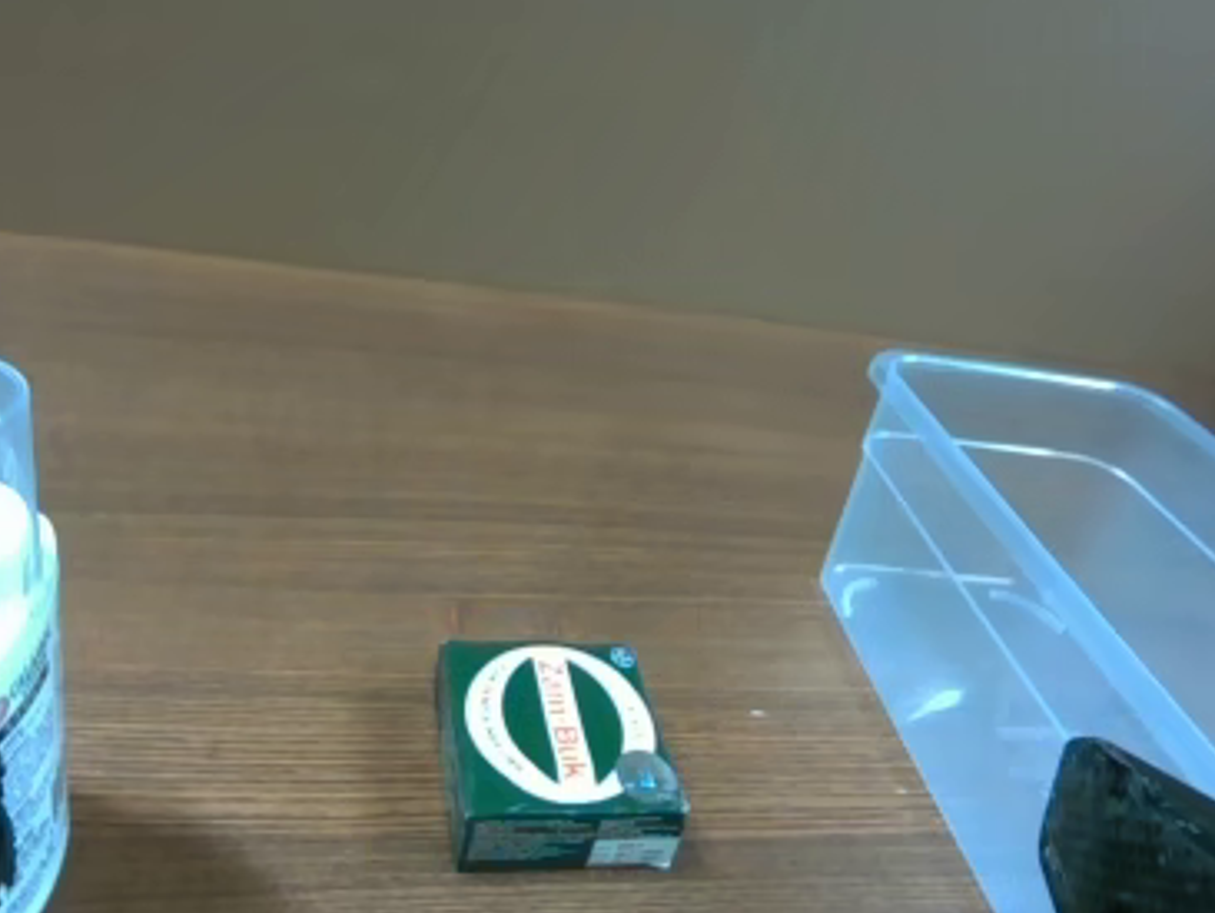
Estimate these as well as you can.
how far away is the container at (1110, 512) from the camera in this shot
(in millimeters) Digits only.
434
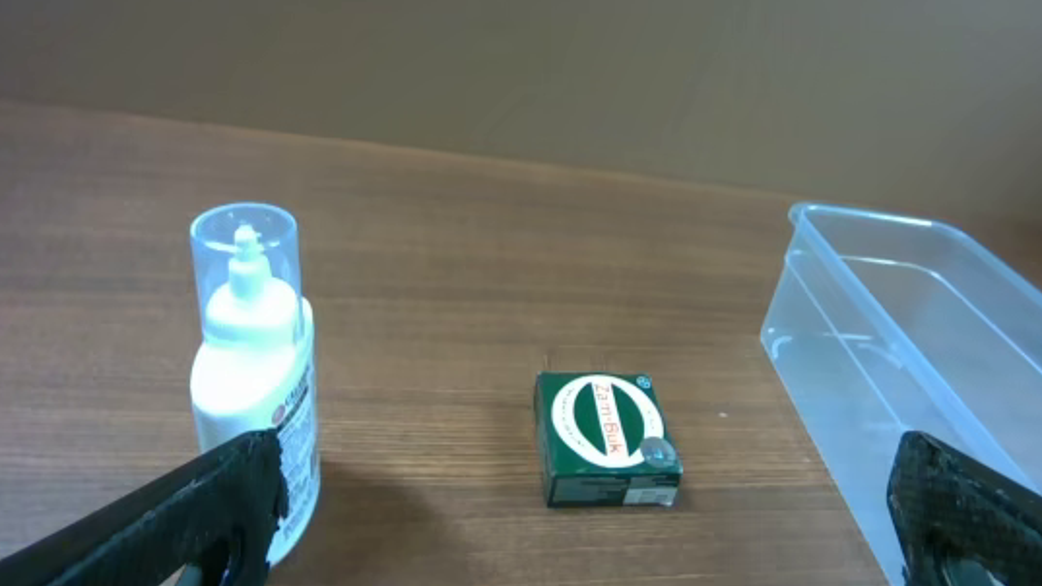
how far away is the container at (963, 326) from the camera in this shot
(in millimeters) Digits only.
411
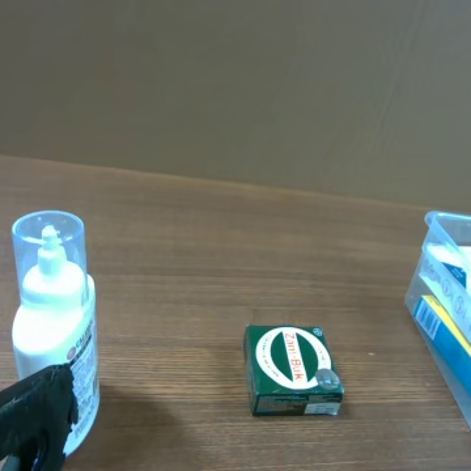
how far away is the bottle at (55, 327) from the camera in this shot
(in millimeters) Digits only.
195
